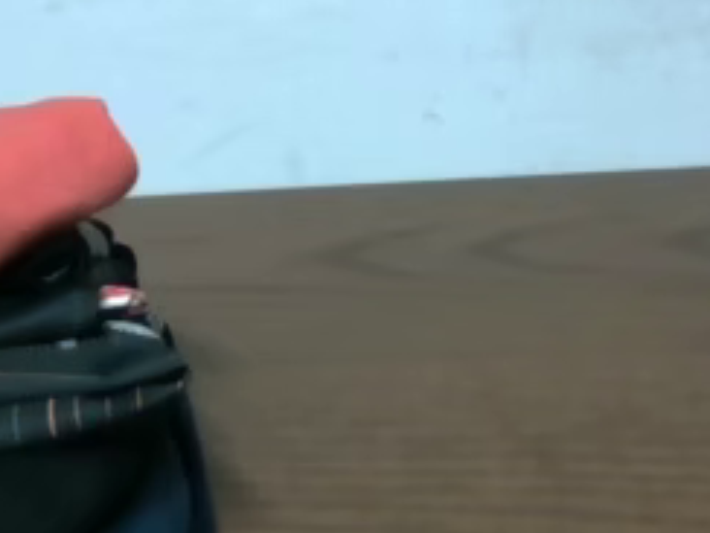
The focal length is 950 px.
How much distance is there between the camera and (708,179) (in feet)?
1.965

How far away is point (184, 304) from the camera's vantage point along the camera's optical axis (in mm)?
498

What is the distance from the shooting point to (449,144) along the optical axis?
608 mm

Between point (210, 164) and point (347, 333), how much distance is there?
8.08 inches

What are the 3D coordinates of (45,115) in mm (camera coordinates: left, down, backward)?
(95, -46, -294)

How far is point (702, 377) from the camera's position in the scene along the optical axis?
411 millimetres

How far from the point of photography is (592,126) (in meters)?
0.602

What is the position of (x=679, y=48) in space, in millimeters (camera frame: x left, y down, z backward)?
(-195, -131, -579)

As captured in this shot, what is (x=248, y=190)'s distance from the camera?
24.59 inches

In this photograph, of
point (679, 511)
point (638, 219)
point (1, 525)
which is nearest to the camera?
point (1, 525)

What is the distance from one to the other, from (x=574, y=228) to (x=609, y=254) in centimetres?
3.7

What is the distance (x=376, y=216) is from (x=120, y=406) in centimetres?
34.2

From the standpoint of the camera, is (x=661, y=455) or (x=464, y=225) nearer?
(x=661, y=455)

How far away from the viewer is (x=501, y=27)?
0.575 meters

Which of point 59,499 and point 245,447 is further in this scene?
point 245,447

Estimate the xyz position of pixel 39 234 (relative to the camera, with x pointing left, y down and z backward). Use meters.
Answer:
(0.093, -0.009, -0.281)

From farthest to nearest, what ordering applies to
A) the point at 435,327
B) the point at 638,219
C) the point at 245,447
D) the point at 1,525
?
the point at 638,219 → the point at 435,327 → the point at 245,447 → the point at 1,525

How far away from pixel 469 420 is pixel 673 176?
0.951 ft

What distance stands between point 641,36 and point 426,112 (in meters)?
0.136

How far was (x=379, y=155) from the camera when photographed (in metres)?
0.614

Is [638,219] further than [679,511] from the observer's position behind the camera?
Yes

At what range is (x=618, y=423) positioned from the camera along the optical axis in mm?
386

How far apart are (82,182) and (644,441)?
23.7 centimetres
